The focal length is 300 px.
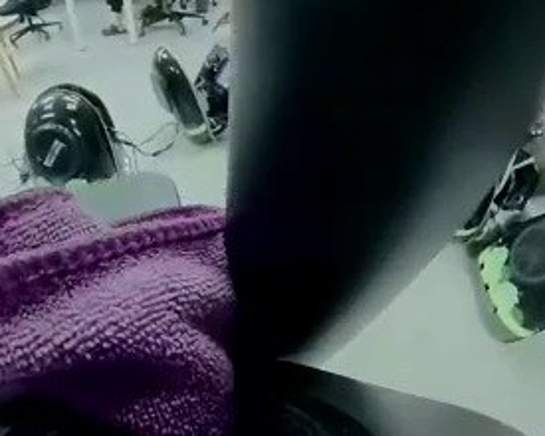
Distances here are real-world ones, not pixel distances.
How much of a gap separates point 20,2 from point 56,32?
53.3 cm

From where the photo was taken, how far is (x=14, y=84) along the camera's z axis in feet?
4.922

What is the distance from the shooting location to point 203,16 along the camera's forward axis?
8.674 feet

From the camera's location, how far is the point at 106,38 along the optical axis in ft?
7.447

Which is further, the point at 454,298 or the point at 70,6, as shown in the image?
the point at 70,6

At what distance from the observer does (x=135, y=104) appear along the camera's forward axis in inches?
58.88

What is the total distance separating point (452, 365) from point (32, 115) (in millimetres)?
1445

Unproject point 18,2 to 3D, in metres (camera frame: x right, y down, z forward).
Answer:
(-2.502, -2.280, 1.935)

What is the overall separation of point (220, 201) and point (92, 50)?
2.180m

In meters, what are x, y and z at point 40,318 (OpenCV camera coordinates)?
(-0.057, 0.027, 0.059)

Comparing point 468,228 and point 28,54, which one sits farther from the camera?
point 28,54

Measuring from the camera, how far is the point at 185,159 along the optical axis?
47.31 inches

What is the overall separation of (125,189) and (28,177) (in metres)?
1.223

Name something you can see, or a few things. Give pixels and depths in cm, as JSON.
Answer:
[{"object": "purple knitted cloth", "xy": [68, 290], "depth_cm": 6.6}]

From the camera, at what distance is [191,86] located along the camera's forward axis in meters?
1.032

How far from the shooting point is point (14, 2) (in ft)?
6.267

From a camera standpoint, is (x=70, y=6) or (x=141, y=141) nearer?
(x=141, y=141)

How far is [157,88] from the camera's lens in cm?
110.2
